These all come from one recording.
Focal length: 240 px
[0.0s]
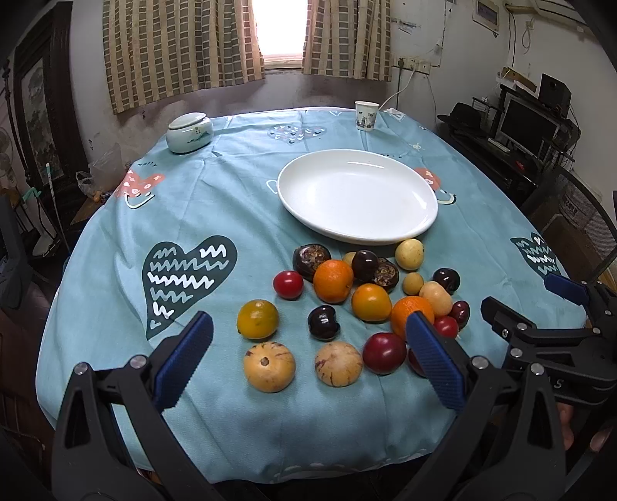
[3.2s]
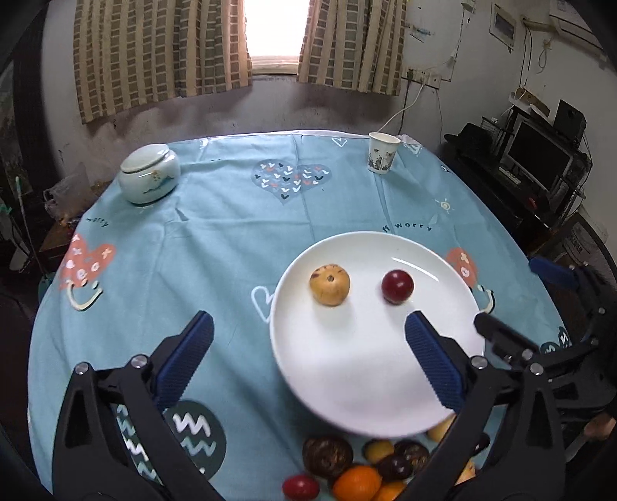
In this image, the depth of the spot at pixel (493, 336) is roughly 10.4 centimeters.
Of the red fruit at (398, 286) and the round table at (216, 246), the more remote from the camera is the round table.
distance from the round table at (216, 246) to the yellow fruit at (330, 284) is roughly 17.5 centimeters
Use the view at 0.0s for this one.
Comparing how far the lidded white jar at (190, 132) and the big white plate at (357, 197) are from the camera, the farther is the lidded white jar.
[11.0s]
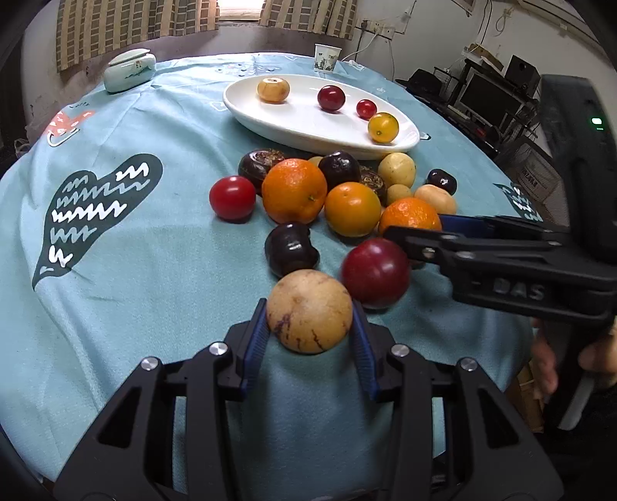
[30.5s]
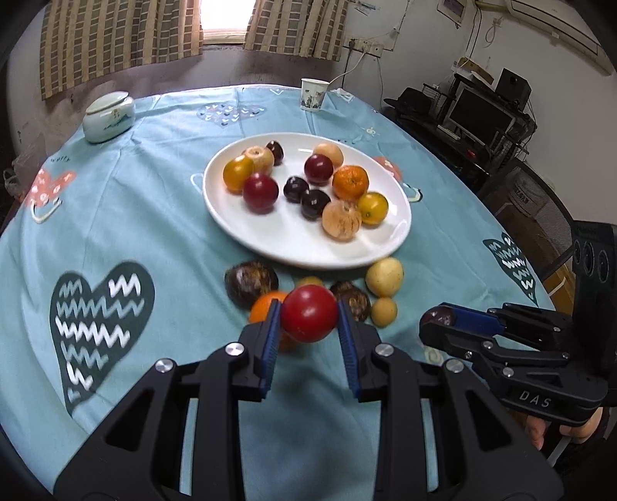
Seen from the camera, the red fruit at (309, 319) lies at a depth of 10.5 centimeters.
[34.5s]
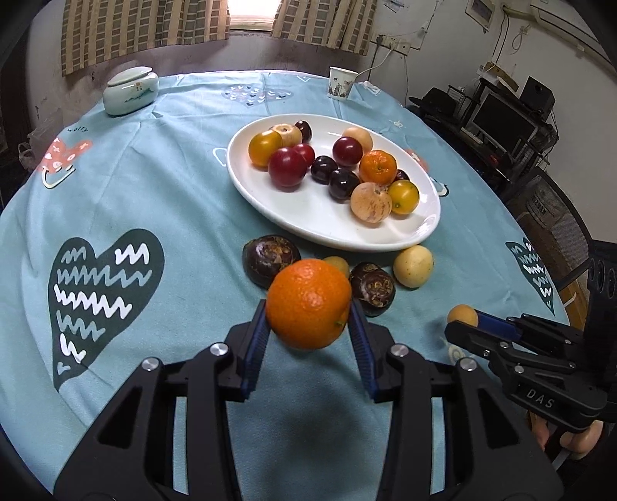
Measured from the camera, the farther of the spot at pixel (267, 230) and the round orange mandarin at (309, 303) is the spot at pixel (267, 230).
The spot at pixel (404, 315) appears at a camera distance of 18.7 centimeters.
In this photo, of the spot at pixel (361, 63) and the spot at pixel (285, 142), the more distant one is the spot at pixel (361, 63).
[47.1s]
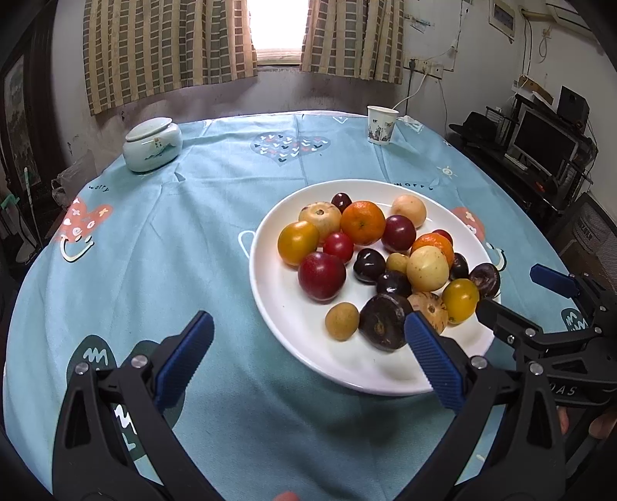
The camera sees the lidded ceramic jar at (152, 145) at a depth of 34.9 centimeters.
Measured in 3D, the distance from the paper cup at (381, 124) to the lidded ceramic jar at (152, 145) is 47.2 centimeters.
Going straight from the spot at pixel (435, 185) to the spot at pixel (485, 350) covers 30.9 centimeters.
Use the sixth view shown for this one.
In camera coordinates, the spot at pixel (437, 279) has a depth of 16.8 centimeters.
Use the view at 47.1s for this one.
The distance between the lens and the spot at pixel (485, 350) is 13.9 centimeters.
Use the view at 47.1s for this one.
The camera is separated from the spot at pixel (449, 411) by 13.3 centimeters.
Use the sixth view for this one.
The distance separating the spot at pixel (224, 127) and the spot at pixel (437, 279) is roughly 57.9 centimeters.
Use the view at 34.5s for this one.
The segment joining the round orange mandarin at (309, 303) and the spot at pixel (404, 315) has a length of 12.8 centimeters.
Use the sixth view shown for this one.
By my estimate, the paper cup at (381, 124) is 45.6 centimeters from the camera.
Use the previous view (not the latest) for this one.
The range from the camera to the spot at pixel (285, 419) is 12.1 centimeters.
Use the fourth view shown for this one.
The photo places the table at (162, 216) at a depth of 23.4 centimeters.
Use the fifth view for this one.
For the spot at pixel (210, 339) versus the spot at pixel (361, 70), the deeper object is the spot at pixel (361, 70).
